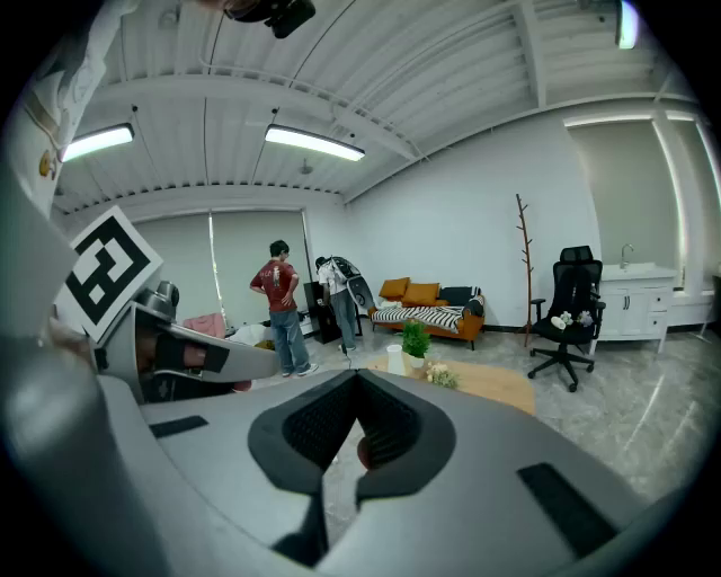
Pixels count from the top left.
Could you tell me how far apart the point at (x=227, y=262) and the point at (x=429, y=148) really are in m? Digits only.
3.64
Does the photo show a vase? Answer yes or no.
yes
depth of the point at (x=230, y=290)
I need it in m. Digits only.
2.45
